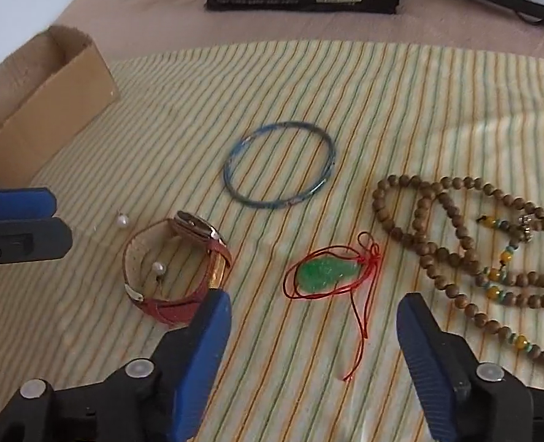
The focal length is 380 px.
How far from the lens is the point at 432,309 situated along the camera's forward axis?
0.521 feet

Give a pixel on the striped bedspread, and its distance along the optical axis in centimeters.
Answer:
[429,116], 22.4 centimeters

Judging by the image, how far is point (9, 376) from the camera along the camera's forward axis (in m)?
0.19

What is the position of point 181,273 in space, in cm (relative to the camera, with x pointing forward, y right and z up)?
(20.3, -5.0, -2.9)

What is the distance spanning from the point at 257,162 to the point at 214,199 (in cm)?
3.6

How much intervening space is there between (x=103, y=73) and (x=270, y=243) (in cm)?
23.1

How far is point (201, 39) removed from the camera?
35.6 cm

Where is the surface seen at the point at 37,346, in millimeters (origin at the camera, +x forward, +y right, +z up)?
(196, -150, -80)

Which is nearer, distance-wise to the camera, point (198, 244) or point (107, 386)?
point (107, 386)

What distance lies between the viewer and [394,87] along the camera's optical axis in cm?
24.6

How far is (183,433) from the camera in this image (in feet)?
0.23

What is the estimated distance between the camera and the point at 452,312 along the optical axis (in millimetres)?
156

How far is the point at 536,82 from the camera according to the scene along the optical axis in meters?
0.22

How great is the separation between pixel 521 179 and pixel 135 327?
231mm

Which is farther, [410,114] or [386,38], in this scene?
[386,38]

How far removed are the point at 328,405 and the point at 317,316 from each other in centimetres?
4.3

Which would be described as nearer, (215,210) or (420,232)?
(420,232)

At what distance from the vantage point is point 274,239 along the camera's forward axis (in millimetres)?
201
